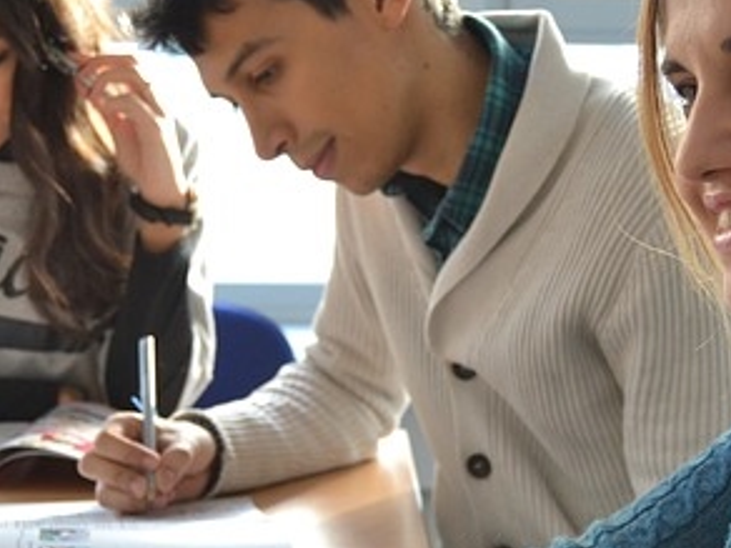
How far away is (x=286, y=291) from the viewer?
3503 mm

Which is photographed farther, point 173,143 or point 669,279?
point 173,143

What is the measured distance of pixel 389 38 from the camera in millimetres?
1806

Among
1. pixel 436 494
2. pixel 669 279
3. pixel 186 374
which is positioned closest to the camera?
pixel 669 279

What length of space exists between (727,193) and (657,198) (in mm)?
551

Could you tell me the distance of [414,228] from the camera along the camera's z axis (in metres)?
1.90

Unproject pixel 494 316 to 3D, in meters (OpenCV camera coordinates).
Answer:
(0.11, 0.04, 1.75)

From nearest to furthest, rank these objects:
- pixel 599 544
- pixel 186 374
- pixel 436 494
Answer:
pixel 599 544, pixel 436 494, pixel 186 374

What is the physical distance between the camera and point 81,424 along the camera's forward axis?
2048 mm

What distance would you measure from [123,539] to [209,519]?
0.12m

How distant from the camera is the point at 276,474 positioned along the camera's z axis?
189 centimetres

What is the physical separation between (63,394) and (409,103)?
63 cm

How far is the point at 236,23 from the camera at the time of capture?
5.88 feet

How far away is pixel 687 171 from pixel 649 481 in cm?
53

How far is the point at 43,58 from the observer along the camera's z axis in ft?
7.71

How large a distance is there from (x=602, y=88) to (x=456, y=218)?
0.18 metres

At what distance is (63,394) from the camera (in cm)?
223

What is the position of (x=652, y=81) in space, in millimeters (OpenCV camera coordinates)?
(187, -126, 1307)

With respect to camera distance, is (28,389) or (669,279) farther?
(28,389)

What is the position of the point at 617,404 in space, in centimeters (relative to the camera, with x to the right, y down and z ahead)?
(22, 11, 173)

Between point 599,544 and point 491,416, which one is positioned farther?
point 491,416

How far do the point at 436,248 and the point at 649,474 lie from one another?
361 millimetres

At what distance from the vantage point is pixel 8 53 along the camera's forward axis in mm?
2330
